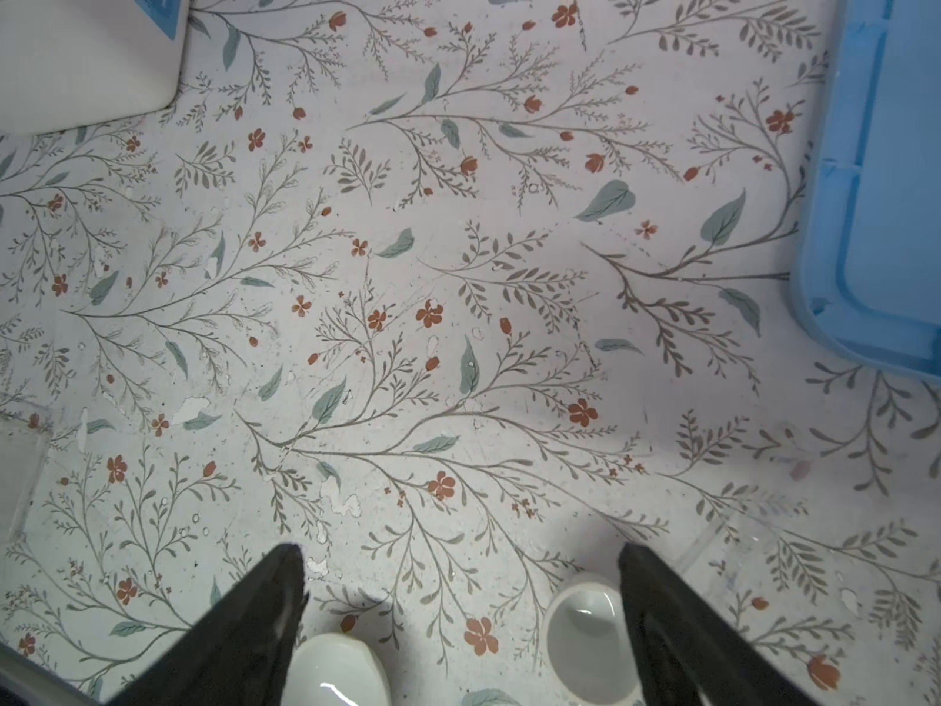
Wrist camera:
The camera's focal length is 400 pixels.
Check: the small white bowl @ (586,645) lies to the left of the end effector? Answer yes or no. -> No.
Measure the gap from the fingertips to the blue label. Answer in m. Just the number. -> 0.439
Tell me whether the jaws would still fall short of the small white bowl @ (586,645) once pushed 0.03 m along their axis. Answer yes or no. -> Yes.
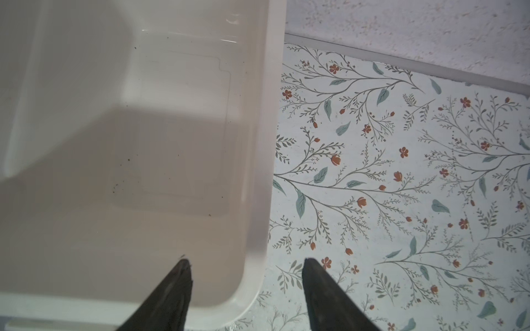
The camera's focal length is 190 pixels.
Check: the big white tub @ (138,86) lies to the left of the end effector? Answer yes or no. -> Yes.
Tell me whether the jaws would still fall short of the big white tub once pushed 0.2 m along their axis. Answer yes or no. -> Yes.
